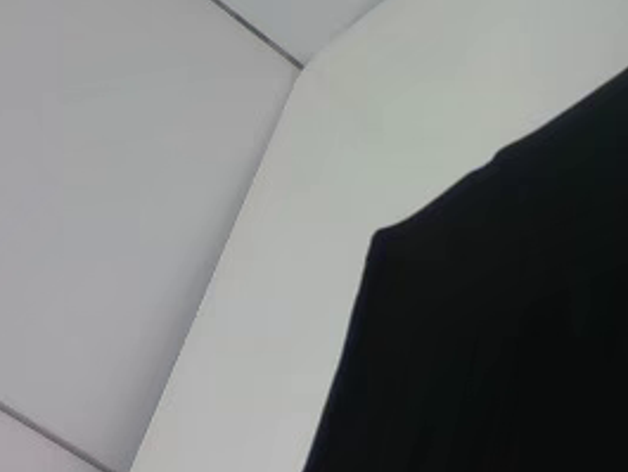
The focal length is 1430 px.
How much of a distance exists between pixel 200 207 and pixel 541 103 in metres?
0.400

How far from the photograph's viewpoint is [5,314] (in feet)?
3.353

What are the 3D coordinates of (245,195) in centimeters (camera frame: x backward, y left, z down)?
(-115.7, 5.5, -3.2)

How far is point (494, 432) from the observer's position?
638 millimetres

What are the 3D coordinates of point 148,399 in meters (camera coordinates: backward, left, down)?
(-1.061, 0.120, 0.118)

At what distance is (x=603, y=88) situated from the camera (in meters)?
0.732

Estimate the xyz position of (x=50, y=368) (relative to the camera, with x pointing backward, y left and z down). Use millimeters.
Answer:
(-1028, 184, 93)

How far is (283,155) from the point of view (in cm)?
113.7

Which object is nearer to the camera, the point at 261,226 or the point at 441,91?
the point at 441,91

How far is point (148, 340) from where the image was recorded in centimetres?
107.5

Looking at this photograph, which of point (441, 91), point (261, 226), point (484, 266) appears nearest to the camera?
point (484, 266)

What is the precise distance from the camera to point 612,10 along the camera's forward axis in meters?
0.798

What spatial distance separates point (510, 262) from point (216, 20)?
55.4 cm

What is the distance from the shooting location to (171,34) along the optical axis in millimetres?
1169

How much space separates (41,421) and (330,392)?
0.295 m

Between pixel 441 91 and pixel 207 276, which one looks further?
pixel 207 276

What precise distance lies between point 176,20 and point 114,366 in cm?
29.9

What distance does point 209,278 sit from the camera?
44.00 inches

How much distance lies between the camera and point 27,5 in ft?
3.634

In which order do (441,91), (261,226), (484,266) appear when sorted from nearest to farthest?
(484,266), (441,91), (261,226)

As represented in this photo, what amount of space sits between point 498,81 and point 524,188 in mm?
149

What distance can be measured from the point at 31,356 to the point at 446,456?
0.446m
